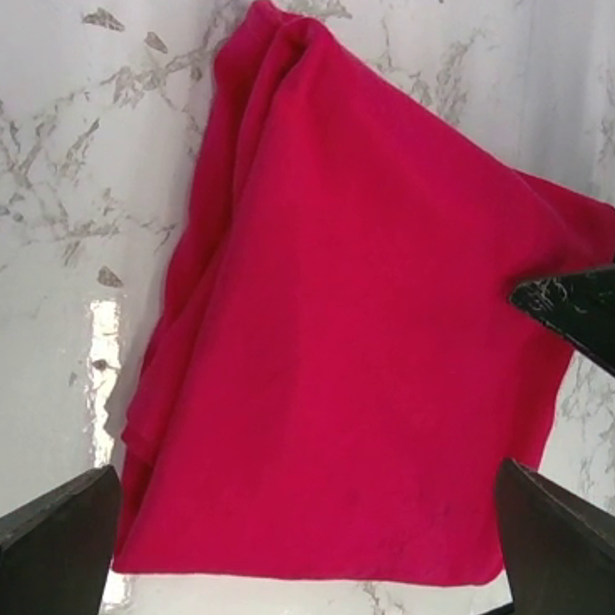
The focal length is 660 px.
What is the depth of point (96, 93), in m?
0.237
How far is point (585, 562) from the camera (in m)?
0.100
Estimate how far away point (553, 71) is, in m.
0.378
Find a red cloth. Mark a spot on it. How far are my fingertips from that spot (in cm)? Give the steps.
Where the fingertips would meet: pixel (303, 479), depth ≈ 14.9 cm
Red cloth: pixel (344, 376), depth ≈ 29.2 cm
Forward = object depth − fingertip depth = 29.2 − 14.9 = 14.3 cm
Right of the fingertips ≈ 1.6 cm
Down from the fingertips ≈ -2.8 cm
Straight-line distance = √(forward² + right² + down²) = √(14.3² + 1.6² + (-2.8)²) = 14.7 cm
